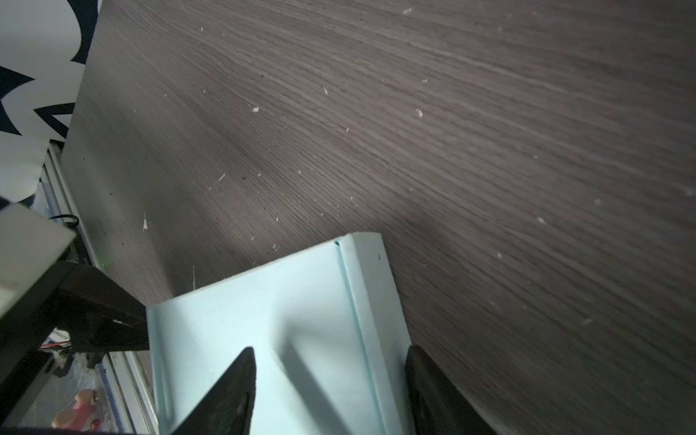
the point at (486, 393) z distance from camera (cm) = 10.2
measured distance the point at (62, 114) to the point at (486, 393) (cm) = 70.5
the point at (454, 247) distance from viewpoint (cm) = 11.1
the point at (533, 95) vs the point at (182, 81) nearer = point at (533, 95)
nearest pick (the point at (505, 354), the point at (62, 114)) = point at (505, 354)
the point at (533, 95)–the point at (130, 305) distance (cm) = 24.5
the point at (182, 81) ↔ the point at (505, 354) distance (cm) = 31.0
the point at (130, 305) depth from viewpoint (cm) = 16.1
